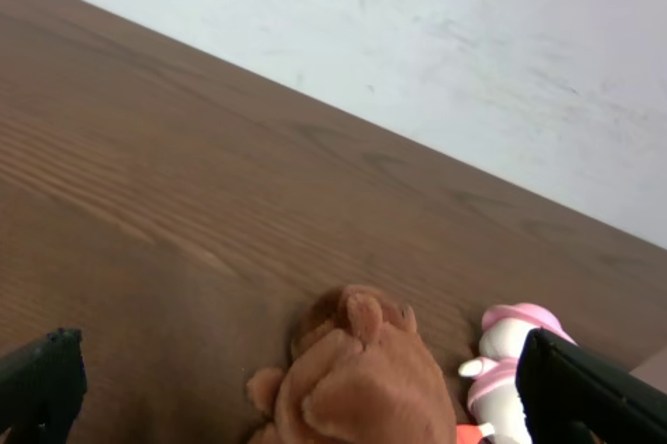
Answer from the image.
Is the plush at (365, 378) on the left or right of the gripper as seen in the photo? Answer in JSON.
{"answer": "right"}

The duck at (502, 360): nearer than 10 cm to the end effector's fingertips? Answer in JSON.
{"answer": false}

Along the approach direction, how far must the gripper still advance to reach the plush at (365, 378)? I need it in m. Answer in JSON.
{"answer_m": 0.061}

